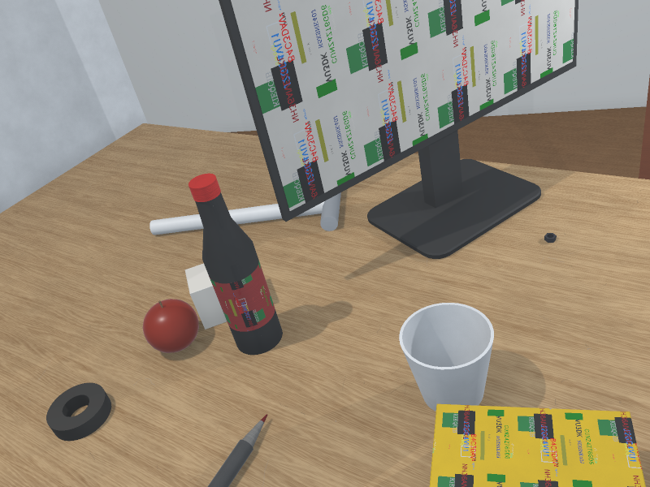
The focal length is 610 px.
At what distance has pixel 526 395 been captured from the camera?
2.042 ft

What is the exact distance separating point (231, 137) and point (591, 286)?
81.1cm

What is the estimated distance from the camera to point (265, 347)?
0.74m

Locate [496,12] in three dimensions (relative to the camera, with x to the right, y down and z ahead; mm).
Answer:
(226, -305, 808)

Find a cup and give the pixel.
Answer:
(448, 346)

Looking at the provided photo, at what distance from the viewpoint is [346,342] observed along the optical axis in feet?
2.41

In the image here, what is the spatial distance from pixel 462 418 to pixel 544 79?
0.59 meters

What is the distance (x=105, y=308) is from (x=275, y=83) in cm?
43.8

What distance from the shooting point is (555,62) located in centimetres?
91.5

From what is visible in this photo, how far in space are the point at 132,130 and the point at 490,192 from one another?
89.8 centimetres

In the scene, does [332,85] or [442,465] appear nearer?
[442,465]

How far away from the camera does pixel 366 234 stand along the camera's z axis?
907 millimetres

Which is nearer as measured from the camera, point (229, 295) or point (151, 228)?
point (229, 295)

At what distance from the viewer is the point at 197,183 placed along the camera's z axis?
640 millimetres

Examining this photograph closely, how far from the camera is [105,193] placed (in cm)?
119.8

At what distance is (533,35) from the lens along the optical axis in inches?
34.06

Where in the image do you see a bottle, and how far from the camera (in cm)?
[235,272], 67.7 cm

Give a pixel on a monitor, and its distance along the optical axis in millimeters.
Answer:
(395, 101), 772 millimeters

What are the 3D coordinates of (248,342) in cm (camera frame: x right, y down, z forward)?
(-9.2, 11.9, 73.7)

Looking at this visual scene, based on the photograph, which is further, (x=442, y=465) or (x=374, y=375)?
(x=374, y=375)
